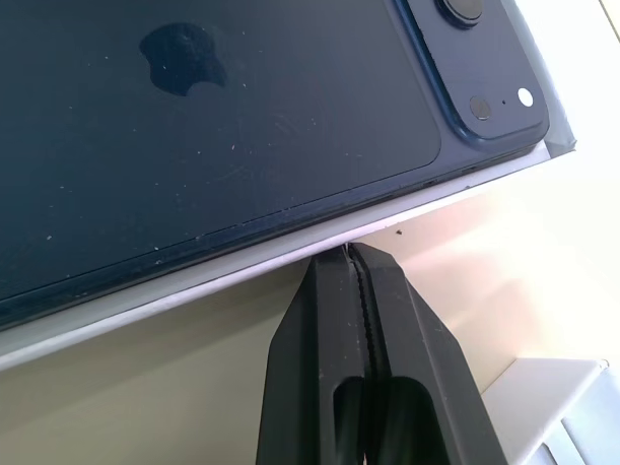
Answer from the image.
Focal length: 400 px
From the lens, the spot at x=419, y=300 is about 7.4 cm away.
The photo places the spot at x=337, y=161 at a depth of 9.0 cm.
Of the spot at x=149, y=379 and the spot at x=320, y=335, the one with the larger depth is the spot at x=149, y=379.
